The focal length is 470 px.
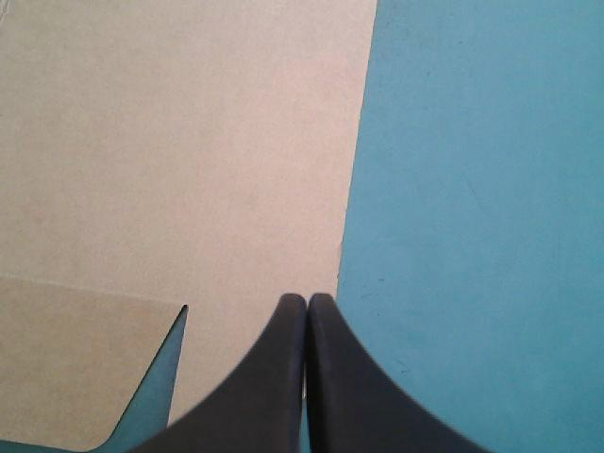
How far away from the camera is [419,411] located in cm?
7.1

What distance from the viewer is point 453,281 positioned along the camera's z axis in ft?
1.127

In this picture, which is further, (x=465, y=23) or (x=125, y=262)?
(x=465, y=23)

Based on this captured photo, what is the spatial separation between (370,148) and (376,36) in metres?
0.100

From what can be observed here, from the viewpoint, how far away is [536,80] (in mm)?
397

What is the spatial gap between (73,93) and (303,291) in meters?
0.219

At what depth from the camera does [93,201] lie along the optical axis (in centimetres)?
32.4

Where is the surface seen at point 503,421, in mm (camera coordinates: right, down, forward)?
(139, 149, 323)

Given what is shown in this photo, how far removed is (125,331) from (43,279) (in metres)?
0.063

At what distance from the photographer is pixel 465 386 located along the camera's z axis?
325 millimetres

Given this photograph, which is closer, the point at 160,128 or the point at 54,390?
the point at 54,390

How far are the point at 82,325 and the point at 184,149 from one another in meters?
0.136

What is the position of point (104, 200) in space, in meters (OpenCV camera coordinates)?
(-0.136, -0.003, 0.325)

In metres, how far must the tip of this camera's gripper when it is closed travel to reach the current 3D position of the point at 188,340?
0.209

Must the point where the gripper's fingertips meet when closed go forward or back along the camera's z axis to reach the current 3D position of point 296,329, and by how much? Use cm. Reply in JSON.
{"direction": "back", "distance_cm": 2.5}

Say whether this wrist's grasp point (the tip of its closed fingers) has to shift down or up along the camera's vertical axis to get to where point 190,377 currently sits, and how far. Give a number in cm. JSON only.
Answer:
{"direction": "down", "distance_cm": 7.9}

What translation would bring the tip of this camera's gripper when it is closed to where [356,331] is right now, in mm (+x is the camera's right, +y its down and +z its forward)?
(37, 56, 203)

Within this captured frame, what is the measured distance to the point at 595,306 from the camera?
0.354 meters

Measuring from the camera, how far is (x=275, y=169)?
1.137 ft

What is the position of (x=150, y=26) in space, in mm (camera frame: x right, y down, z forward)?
(-117, -138, 364)

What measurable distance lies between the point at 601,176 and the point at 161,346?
1.189 feet

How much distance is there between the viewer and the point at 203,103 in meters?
0.353

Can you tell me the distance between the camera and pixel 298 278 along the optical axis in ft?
1.077

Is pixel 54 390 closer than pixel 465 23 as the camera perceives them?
Yes

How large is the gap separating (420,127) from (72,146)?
26.0cm
